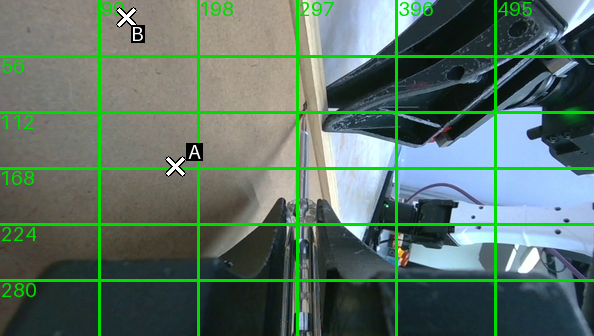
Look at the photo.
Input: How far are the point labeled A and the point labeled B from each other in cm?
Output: 4.4 cm
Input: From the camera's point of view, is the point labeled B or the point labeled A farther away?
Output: the point labeled A
